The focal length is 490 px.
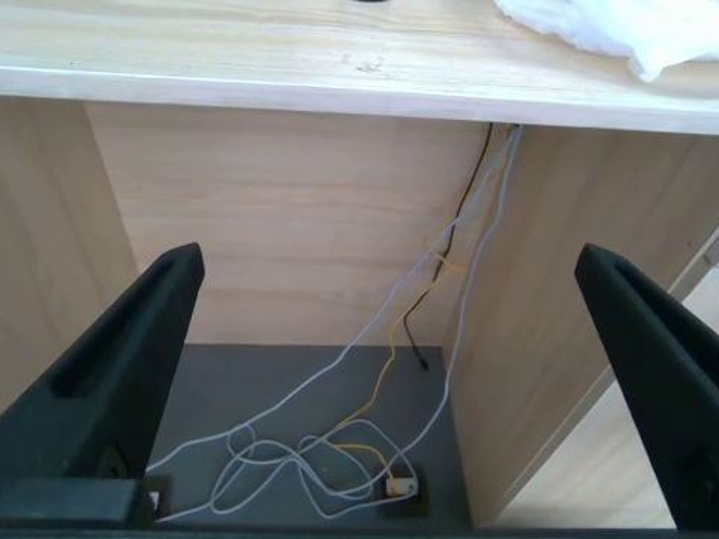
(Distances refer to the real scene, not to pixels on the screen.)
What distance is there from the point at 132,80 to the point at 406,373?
42.00 inches

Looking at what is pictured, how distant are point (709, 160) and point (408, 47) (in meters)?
0.308

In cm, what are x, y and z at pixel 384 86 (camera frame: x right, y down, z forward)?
(1.6, -12.0, 33.5)

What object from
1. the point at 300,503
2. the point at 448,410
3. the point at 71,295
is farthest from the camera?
the point at 448,410

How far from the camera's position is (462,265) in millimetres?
1128

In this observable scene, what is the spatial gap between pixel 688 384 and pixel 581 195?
0.658 m

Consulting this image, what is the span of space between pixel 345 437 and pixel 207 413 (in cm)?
32.5

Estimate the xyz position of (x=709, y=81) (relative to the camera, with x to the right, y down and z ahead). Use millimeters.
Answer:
(261, -140, 383)

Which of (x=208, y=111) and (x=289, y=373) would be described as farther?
(x=289, y=373)

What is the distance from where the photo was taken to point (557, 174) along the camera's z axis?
754mm

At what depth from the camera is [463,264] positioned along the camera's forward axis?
1.128 meters

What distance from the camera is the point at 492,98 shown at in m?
0.336

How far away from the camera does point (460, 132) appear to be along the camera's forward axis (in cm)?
90.2

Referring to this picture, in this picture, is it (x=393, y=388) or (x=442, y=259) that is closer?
(x=442, y=259)

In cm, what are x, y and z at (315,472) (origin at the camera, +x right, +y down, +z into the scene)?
(-9.6, 44.7, 111.0)

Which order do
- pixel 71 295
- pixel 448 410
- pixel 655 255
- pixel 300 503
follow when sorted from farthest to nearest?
pixel 448 410 → pixel 300 503 → pixel 71 295 → pixel 655 255

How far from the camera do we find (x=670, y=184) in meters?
0.524

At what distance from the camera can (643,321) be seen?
0.341ft

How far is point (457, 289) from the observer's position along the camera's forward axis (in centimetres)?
119.2

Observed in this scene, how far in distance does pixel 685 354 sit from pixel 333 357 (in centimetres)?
122.3

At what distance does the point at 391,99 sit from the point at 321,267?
80.8 cm

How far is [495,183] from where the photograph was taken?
95.8 centimetres

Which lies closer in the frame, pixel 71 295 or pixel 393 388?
pixel 71 295
